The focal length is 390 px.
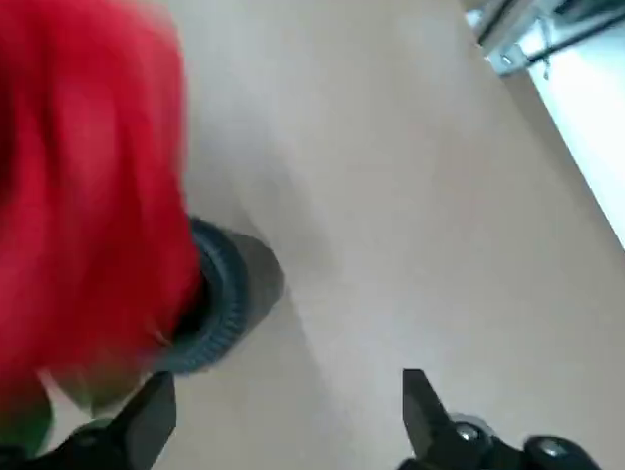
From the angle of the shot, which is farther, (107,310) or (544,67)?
(544,67)

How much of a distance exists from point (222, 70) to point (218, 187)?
130 mm

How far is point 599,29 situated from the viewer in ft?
1.379

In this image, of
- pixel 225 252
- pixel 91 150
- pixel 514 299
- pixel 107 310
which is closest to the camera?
pixel 91 150

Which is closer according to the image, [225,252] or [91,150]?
[91,150]

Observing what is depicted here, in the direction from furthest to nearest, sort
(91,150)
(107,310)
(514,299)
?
(514,299) → (107,310) → (91,150)

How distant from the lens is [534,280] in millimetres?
401

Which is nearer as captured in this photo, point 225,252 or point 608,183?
point 225,252

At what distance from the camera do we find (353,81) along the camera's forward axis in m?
0.420

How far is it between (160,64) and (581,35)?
462 mm

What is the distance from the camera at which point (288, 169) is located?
1.357 ft

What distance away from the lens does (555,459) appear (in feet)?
0.277

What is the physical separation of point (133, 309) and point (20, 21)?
13.3cm

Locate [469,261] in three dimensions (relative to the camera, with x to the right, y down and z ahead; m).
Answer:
(0.165, 0.028, 0.403)

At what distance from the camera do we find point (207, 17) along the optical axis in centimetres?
42.8

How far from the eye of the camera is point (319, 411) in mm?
395

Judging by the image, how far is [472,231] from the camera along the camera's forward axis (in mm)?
406

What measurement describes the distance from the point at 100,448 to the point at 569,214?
0.457 m

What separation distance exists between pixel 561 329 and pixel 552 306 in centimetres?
2.5

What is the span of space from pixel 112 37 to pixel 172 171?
6.0cm

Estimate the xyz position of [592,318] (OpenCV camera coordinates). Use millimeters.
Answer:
(291, 87, 397)

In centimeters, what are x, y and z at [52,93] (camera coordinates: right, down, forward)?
(-10.6, -5.8, 15.7)

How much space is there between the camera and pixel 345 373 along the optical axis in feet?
1.303
